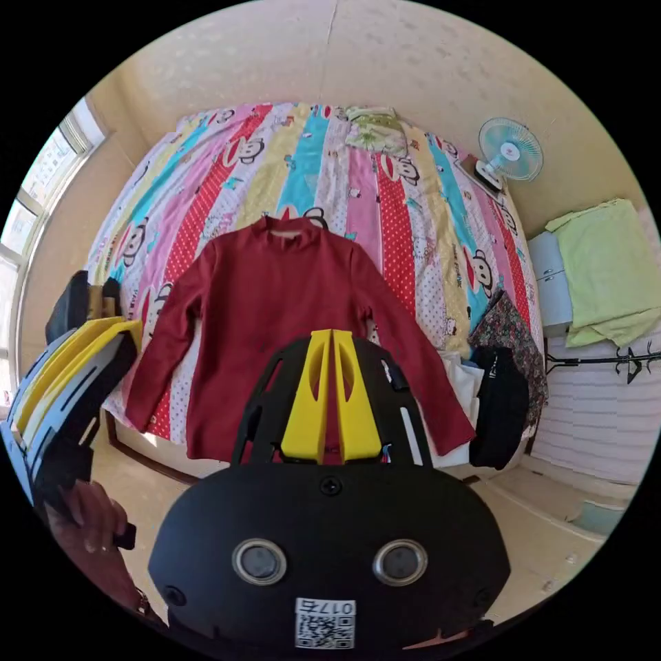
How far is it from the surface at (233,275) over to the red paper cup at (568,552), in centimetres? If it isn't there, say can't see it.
can't see it
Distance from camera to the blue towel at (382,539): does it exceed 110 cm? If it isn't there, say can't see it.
can't see it
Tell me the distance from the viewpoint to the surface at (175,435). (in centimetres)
35.7 cm
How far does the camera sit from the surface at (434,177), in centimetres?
55.2 cm
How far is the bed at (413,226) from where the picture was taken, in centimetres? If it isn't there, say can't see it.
49.9 cm
